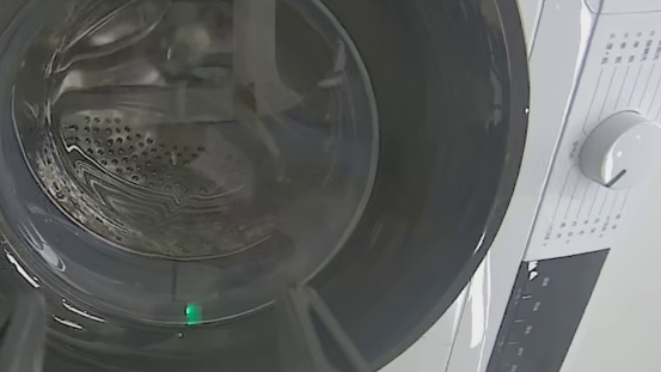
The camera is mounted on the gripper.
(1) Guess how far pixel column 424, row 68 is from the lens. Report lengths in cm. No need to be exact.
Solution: 43 centimeters
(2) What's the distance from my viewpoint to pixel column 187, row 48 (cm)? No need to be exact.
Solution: 45 centimeters
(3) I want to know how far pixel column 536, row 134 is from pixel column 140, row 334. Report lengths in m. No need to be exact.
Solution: 0.36 meters
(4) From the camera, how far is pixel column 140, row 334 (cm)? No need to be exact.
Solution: 49 centimeters
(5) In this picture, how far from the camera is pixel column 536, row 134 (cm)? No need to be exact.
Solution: 49 centimeters
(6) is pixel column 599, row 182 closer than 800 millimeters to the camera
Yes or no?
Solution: yes
